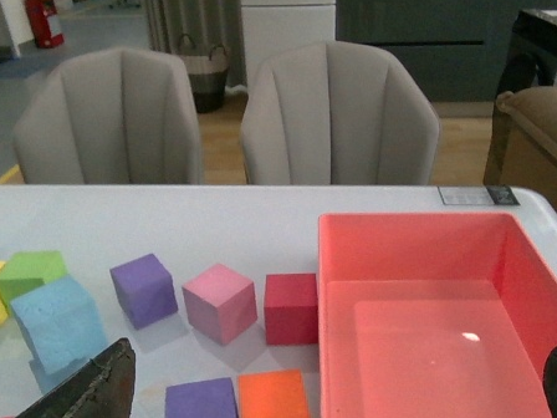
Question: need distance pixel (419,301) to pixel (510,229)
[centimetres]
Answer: 14.2

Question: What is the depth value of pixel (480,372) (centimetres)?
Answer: 51.2

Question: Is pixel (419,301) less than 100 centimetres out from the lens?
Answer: yes

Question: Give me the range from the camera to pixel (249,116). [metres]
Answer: 1.109

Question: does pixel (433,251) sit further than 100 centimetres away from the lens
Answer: no

